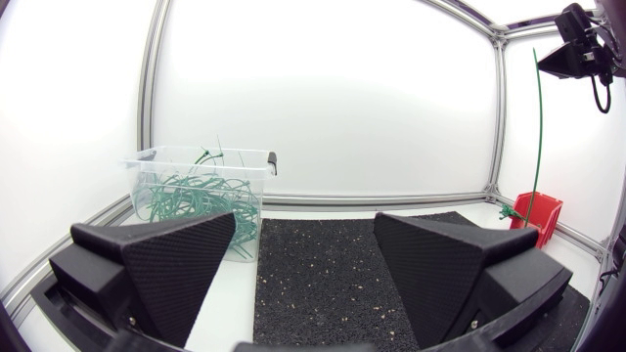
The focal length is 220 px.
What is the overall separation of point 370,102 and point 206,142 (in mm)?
491

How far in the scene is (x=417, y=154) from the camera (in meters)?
0.68

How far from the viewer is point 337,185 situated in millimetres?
662

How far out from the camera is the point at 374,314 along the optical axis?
23.1 cm

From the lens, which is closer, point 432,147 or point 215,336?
point 215,336

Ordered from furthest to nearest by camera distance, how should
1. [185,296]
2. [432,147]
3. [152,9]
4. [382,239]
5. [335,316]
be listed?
[432,147] > [152,9] > [335,316] > [382,239] > [185,296]

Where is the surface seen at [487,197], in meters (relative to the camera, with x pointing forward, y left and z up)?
(0.717, -0.805, -0.164)

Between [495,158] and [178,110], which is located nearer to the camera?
[178,110]

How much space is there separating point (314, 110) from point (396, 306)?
20.33 inches

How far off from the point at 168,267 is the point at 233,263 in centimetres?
33.5

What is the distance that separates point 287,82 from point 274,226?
0.38 meters

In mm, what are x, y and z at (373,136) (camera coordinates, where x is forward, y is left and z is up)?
(648, -210, 71)

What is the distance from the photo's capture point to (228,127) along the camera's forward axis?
591 millimetres

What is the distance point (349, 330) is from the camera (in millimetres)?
205

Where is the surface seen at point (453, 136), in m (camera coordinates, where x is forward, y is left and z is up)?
(0.688, -0.555, 0.087)

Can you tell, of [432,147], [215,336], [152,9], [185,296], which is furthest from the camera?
[432,147]

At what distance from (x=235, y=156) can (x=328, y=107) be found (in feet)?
0.98

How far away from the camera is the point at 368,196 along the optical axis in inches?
26.14

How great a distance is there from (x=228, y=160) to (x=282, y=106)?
22.9 cm

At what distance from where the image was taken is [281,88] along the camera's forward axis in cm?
58.9

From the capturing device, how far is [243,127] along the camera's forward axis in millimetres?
596

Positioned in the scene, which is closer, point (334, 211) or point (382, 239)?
point (382, 239)

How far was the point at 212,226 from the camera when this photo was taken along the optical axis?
0.265 feet
